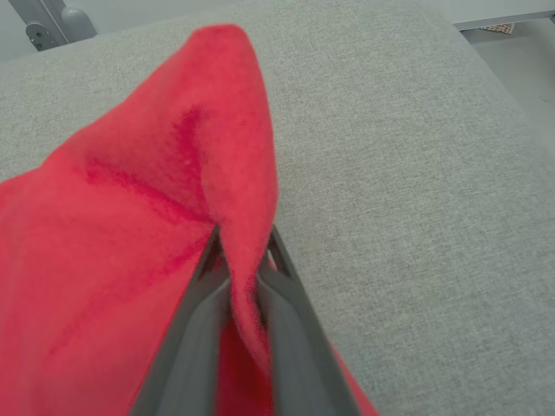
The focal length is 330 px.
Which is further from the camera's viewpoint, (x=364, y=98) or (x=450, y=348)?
(x=364, y=98)

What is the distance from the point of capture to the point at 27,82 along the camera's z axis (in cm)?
23.6

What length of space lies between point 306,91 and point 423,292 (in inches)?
5.75

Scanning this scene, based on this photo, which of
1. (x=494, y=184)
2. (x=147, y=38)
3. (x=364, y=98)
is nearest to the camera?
(x=494, y=184)

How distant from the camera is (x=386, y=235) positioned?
0.616ft

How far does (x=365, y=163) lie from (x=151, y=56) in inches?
7.27

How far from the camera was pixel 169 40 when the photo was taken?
10.17 inches

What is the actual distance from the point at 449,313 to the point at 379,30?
0.716ft

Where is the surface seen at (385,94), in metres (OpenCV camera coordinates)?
(0.073, -0.078, 0.234)

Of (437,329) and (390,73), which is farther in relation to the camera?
(390,73)

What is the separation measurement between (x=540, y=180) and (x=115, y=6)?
1.929 feet

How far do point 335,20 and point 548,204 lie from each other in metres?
0.20

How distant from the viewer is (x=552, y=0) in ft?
2.34

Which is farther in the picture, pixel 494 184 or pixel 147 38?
pixel 147 38

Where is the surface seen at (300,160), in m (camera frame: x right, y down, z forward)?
(0.014, -0.030, 0.205)

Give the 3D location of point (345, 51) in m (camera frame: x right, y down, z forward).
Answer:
(0.051, -0.120, 0.255)

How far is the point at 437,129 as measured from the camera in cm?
22.3

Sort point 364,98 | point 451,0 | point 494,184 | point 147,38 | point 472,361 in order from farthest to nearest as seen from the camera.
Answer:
point 451,0 > point 147,38 > point 364,98 > point 494,184 > point 472,361

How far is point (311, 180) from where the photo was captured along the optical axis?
199mm

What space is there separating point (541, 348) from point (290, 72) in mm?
216

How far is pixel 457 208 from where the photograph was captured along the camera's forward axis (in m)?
0.20

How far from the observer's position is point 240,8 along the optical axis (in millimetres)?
284

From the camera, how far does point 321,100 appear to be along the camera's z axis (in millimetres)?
228
